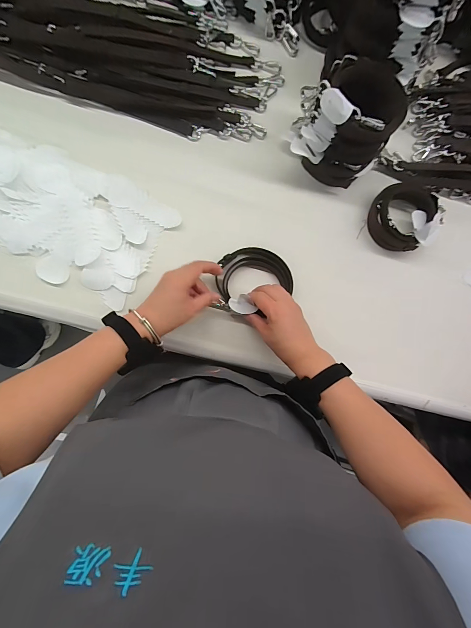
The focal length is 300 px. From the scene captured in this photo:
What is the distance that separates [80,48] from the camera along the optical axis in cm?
46.0

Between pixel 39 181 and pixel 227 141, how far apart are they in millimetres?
303

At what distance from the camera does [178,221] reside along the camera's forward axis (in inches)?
18.96

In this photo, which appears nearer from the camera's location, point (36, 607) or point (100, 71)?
point (36, 607)

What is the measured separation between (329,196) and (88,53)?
1.471ft

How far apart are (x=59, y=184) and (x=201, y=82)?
283 millimetres

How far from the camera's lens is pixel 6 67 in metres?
0.46

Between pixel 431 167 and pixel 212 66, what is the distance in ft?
1.40

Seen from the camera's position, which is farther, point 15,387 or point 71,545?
point 15,387

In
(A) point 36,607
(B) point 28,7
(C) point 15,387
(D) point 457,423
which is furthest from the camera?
(D) point 457,423

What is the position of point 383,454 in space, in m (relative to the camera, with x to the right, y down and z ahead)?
(0.162, 0.154, 0.323)

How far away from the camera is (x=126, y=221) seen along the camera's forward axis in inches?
18.65

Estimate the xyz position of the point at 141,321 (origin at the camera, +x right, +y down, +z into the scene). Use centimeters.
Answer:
(-12.0, 0.9, 37.8)

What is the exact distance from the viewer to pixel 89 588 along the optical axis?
0.14 m

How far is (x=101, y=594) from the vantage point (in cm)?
13.4

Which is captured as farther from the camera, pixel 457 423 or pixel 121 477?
pixel 457 423

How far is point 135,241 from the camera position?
0.47m

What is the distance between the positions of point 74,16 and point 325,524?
0.72m

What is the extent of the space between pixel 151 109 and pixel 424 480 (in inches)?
24.69

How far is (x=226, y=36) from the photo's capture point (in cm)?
51.2

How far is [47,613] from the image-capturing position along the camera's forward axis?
0.414ft

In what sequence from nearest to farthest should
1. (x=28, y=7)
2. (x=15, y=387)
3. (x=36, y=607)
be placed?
(x=36, y=607), (x=15, y=387), (x=28, y=7)

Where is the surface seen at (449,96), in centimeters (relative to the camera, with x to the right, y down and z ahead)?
(38.3, -38.9, 53.1)
